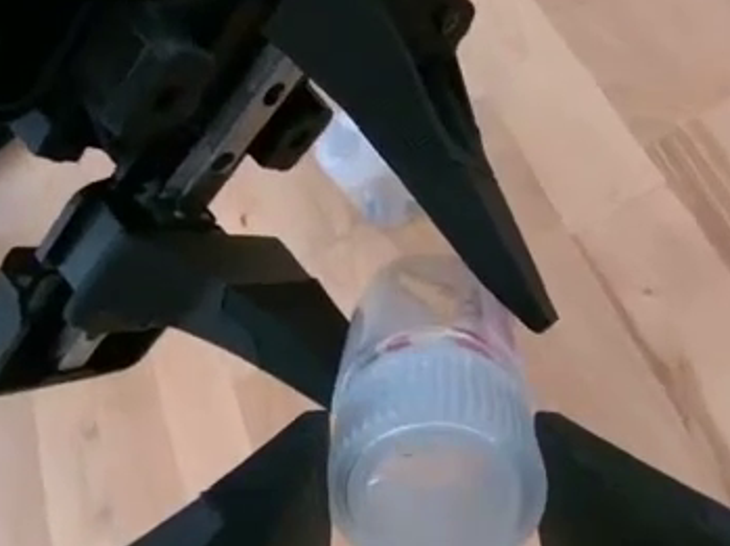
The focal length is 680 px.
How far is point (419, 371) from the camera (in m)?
0.10
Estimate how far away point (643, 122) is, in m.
0.32
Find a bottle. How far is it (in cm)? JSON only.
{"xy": [438, 482], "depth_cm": 9.3}
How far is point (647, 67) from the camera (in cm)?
32.2
